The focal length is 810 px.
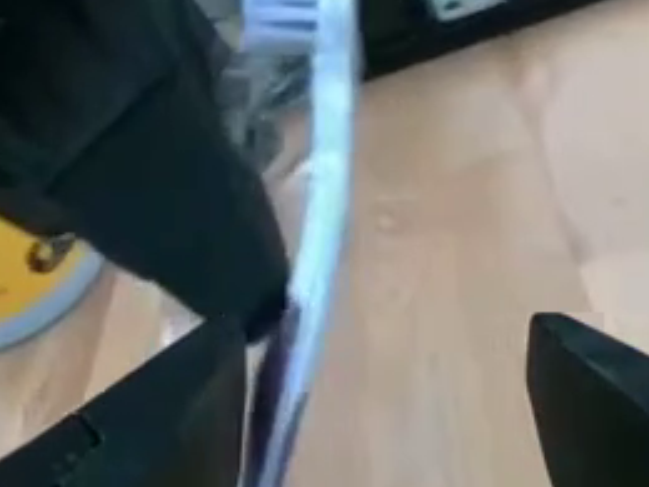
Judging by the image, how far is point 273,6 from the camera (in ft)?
0.335

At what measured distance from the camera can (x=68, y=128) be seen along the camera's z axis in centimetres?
11.9

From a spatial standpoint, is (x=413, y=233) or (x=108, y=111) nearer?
(x=108, y=111)

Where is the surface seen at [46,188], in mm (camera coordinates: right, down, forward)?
(-41, -8, 118)

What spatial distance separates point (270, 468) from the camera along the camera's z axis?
0.109m

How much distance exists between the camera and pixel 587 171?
372mm

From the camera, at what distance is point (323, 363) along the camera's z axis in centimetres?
34.6

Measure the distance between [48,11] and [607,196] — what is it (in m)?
0.288

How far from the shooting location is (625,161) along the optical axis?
369 mm

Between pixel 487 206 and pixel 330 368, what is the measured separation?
0.109 meters

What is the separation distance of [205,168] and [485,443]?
8.09 inches

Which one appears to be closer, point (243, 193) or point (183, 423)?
point (183, 423)

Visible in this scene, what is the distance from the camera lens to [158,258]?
0.377 feet

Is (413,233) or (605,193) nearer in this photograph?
(605,193)

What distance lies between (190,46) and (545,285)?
0.242m

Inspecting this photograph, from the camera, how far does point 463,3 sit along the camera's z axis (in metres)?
0.490

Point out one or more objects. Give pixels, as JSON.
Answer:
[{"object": "brush handle", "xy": [310, 228]}]

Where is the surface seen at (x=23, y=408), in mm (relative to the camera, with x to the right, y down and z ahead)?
(-149, 81, 399)
